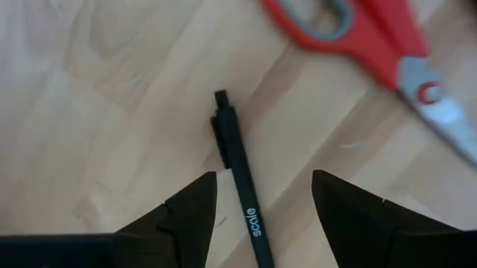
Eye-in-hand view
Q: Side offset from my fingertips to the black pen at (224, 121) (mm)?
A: 18 mm to the left.
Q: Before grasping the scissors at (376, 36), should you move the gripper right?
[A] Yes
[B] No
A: A
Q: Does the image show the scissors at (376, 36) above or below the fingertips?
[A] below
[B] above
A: B
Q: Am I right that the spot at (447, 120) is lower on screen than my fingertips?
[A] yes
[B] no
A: B
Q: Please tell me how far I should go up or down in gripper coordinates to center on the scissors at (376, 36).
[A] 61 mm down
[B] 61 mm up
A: B
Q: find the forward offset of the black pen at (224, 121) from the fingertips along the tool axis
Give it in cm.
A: 1.8 cm.
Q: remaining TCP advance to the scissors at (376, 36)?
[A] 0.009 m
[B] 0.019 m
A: B
